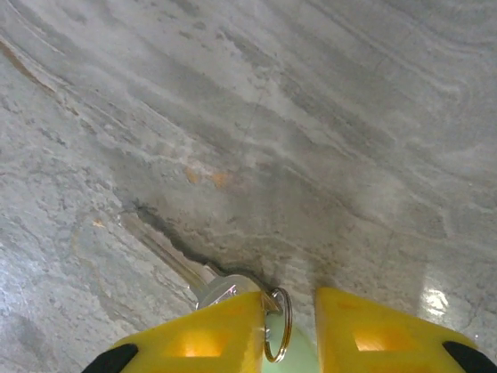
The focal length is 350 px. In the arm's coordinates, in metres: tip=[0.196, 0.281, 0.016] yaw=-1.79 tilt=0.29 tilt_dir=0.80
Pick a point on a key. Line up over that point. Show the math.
Key: at (165, 250)
Where the gripper would land: (292, 301)
Offset right in the image ≈ -0.038 m
Offset up in the image ≈ 0.012 m
Image right, in the arm's axes = (cos(yaw), sin(yaw)) = (cos(-1.79), sin(-1.79)) = (-0.217, -0.976)
Image up, in the arm's axes = (-sin(yaw), cos(yaw)) = (0.976, -0.217)
Move = offset right · image right + offset up · image up = -0.038 · (-0.217, -0.976) + 0.012 · (0.976, -0.217) = (0.020, 0.034) m
Goal = tip + move = (0.196, 0.281) + (0.020, 0.034) = (0.216, 0.315) m
Distance to move = √(0.020² + 0.034²) = 0.039 m
Already lined up (within 0.02 m)? 0.039 ≥ 0.02, so no
